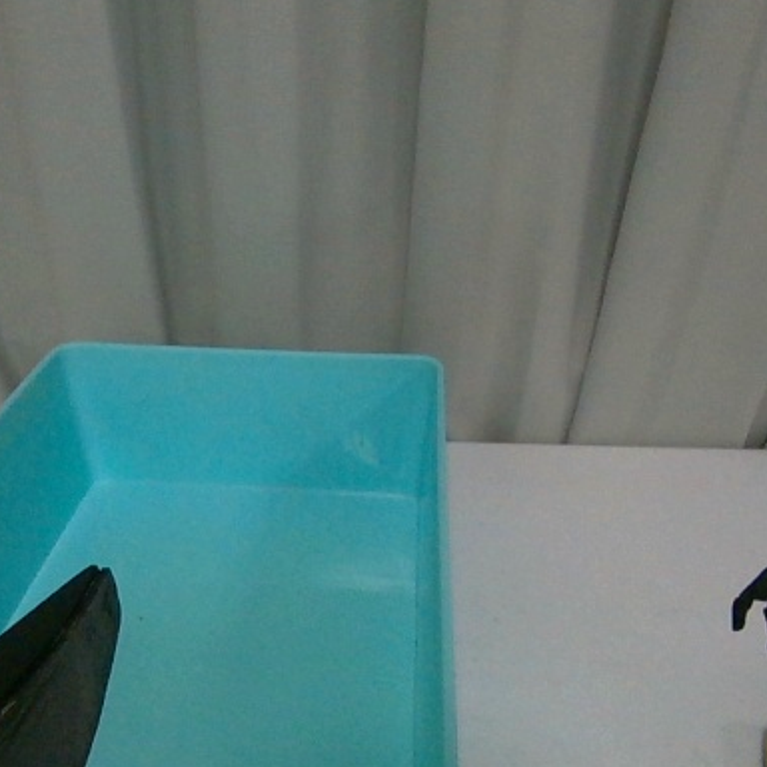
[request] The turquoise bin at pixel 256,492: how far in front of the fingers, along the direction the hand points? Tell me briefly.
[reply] Looks like 35.5 centimetres.
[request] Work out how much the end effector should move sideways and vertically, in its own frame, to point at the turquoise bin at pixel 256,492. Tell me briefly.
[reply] Move the gripper 7.4 centimetres left and 24.7 centimetres down.
